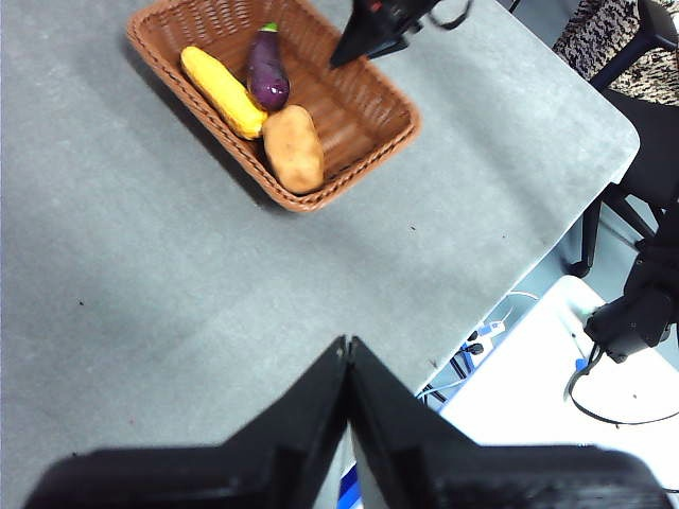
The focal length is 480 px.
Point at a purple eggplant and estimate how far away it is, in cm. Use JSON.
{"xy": [267, 79], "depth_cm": 51.5}
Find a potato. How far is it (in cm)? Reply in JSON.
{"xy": [293, 147], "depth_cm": 48.8}
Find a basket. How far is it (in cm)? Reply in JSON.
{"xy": [366, 121], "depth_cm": 59.7}
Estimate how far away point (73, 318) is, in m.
0.40
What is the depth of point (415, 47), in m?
0.74
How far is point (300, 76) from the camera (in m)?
0.61
